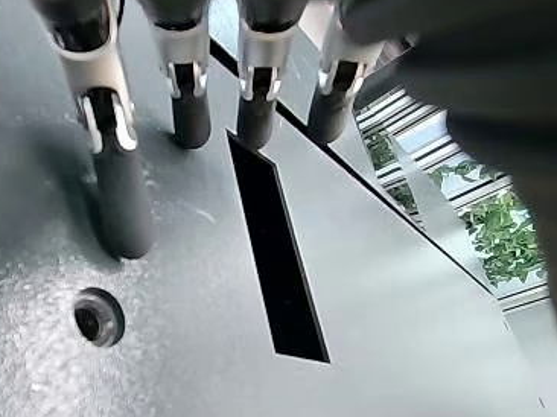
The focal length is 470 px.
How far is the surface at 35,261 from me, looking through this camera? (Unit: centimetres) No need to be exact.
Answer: Depth: 9 centimetres.
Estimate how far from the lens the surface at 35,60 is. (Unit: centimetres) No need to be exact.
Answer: Roughly 12 centimetres.
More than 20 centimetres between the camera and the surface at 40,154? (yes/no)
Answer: No.
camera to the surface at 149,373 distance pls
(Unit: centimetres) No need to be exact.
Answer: Somewhere near 9 centimetres.
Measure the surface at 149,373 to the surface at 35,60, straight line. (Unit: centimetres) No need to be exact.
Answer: 8 centimetres
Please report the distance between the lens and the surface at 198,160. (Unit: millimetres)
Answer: About 163 millimetres from the camera.
